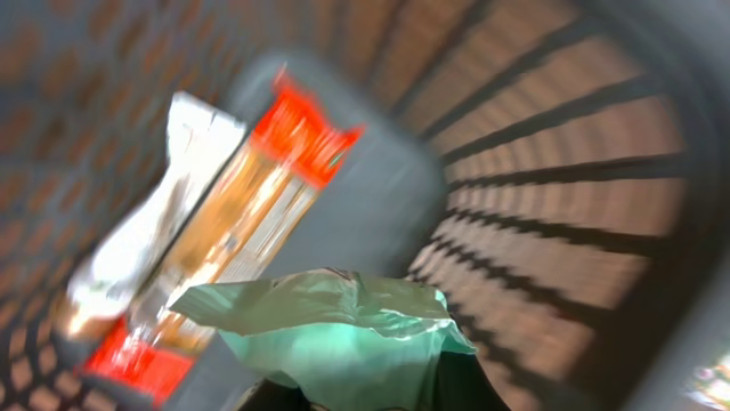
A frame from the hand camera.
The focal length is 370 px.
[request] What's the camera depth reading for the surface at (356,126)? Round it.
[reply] 36 cm
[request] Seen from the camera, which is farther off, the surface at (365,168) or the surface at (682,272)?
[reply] the surface at (365,168)
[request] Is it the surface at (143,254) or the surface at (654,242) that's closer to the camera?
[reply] the surface at (654,242)
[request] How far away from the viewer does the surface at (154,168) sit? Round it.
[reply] 31 cm
